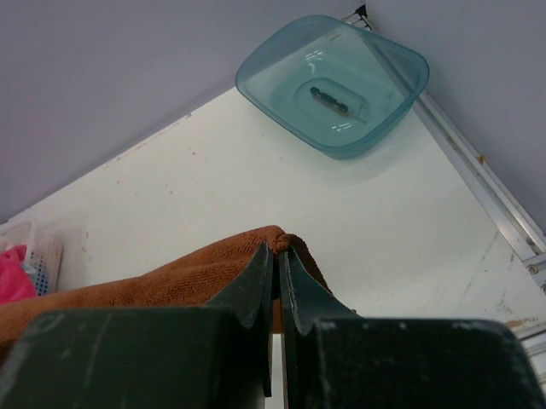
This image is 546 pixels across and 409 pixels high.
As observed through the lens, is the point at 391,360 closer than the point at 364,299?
Yes

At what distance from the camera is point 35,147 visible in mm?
812

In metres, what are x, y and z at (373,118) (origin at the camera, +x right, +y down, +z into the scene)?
(0.180, -0.177, 0.644)

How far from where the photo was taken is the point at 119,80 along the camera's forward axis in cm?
74.1

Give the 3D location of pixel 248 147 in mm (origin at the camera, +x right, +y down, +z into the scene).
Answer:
(-68, -136, 734)

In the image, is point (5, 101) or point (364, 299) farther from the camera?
point (5, 101)

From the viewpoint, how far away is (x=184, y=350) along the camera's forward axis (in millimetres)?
31

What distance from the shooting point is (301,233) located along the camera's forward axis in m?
0.608

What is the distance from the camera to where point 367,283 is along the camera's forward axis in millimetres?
531

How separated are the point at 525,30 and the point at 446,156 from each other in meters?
0.234

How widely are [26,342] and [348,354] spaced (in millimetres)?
31

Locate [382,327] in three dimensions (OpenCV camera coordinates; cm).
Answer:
(1.0, 1.1, 3.3)

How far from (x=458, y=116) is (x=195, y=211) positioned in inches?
21.29

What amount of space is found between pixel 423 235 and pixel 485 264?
93 millimetres

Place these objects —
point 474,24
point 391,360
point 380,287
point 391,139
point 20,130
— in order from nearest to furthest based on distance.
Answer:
point 391,360 < point 474,24 < point 380,287 < point 391,139 < point 20,130

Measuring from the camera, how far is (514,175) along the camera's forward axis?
0.502 m

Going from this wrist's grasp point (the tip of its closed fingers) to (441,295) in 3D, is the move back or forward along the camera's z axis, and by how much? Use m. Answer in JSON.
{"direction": "forward", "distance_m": 0.336}

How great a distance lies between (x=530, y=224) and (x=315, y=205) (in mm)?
333

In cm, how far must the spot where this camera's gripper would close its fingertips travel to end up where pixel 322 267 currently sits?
43.3

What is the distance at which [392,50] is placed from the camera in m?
0.627

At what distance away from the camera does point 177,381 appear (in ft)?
0.097

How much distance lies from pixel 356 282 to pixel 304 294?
18.72 inches

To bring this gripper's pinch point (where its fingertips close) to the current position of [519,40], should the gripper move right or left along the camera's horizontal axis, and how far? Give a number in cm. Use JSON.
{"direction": "right", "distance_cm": 26.7}

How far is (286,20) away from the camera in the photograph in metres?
0.753

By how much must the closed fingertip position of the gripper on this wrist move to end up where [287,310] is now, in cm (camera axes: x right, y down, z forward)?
(0.3, 0.5, -7.3)

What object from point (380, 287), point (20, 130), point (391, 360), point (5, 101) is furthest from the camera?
point (20, 130)

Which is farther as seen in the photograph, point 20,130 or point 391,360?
point 20,130
